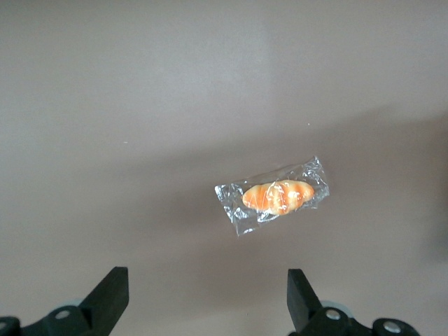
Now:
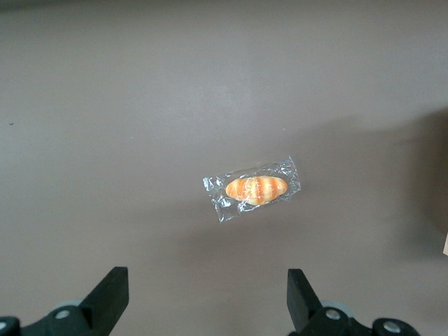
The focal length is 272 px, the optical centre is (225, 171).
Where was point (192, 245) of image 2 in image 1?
[206, 261]
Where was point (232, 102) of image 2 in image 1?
[247, 94]
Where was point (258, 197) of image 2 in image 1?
[282, 207]
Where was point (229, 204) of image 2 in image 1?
[247, 215]
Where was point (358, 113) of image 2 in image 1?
[395, 102]
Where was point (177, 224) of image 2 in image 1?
[187, 239]
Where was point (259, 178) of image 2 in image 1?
[282, 185]
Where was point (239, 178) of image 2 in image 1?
[258, 185]
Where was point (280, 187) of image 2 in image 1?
[306, 194]
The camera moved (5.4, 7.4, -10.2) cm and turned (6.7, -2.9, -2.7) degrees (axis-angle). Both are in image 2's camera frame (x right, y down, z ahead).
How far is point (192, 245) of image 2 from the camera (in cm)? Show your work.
In image 1: (206, 261)
Lens distortion: small
Without the rotation = (206, 261) rotated by (-6.7, 2.9, 2.7) degrees = (214, 297)
Shift in y = 297 - 245 = 52 px
Pixels from centre = 297 - 171 = 126 px
Depth = (focal length × move down - pixels from centre × move ahead) / shift = (272 × 7.4 - 126 × (-10.2)) / 52 = (2012.8 - (-1285.2)) / 52 = 3298 / 52 = 63.4 cm
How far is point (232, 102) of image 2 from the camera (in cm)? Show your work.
In image 1: (247, 94)
Lens distortion: small
Without the rotation = (247, 94) rotated by (-6.7, 2.9, 2.7) degrees = (263, 128)
Shift in x = 263 - 232 = 31 px
Pixels from centre = 263 - 225 = 38 px
Depth = (focal length × move right - pixels from centre × move ahead) / shift = (272 × 5.4 - 38 × (-10.2)) / 31 = (1468.8 - (-387.6)) / 31 = 1856.4 / 31 = 59.9 cm
